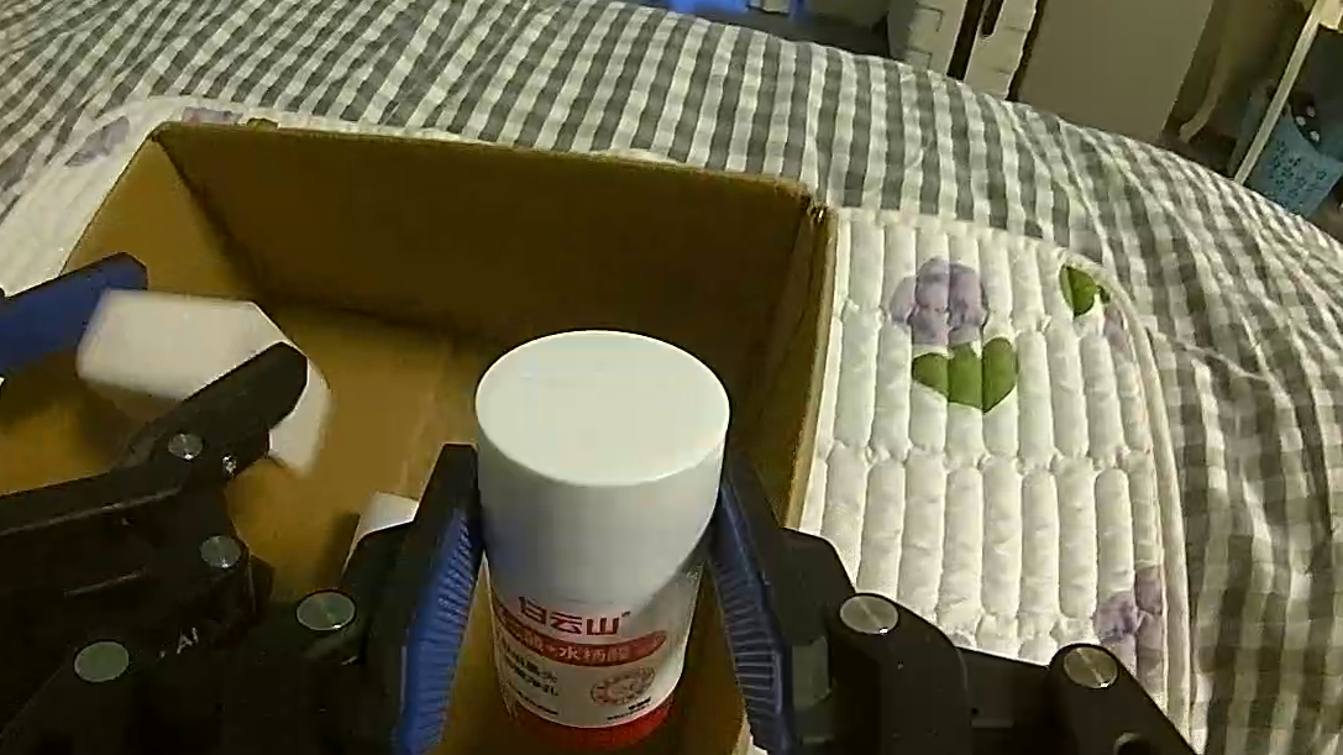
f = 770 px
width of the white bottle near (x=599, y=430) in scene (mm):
30
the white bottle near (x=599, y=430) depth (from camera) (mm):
99
